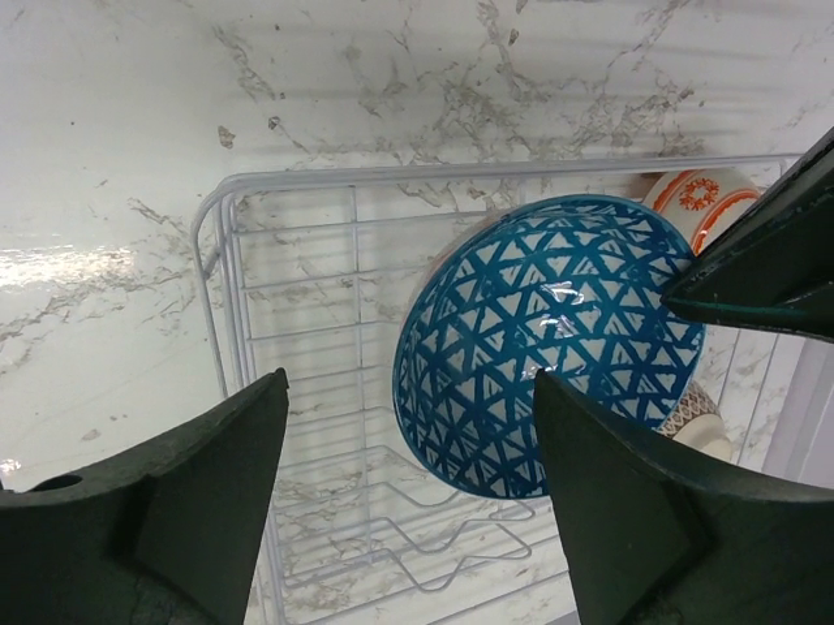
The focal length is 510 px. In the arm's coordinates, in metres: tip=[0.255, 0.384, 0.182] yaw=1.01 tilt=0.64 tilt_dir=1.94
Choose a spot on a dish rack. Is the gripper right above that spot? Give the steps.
Dish rack: pixel (310, 259)
Going straight down, the gripper lands at: (291, 255)
Offset right in the picture ≈ 0.011 m
Offset up in the picture ≈ -0.005 m
Picture right, in the arm's axes = (cos(yaw), sin(yaw)) = (cos(1.01), sin(1.01)) = (0.532, 0.847)
Picture up, in the arm's axes = (-sin(yaw), cos(yaw)) = (-0.847, 0.532)
Move = offset right × picture right + offset up × picture up = 0.011 × (0.532, 0.847) + (-0.005) × (-0.847, 0.532) = (0.010, 0.007) m
Target = tip + move = (0.255, 0.384) + (0.010, 0.007) = (0.265, 0.391) m
Length of the move = √(0.010² + 0.007²) = 0.012 m
Lined up (within 0.02 m)? 0.012 < 0.02, so yes
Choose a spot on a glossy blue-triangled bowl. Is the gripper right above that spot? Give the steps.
Glossy blue-triangled bowl: pixel (554, 289)
Going straight down, the gripper lands at: (291, 255)
Offset right in the picture ≈ 0.081 m
Offset up in the picture ≈ 0.007 m, after correcting for the viewing angle (in raw pixels, the point is below the landing spot)
Picture right, in the arm's axes = (cos(yaw), sin(yaw)) = (cos(1.01), sin(1.01)) = (0.532, 0.847)
Picture up, in the arm's axes = (-sin(yaw), cos(yaw)) = (-0.847, 0.532)
Move = offset right × picture right + offset up × picture up = 0.081 × (0.532, 0.847) + 0.007 × (-0.847, 0.532) = (0.037, 0.072) m
Target = tip + move = (0.255, 0.384) + (0.037, 0.072) = (0.292, 0.456) m
Length of the move = √(0.037² + 0.072²) = 0.081 m
Lined up (within 0.02 m)? 0.081 ≥ 0.02, so no
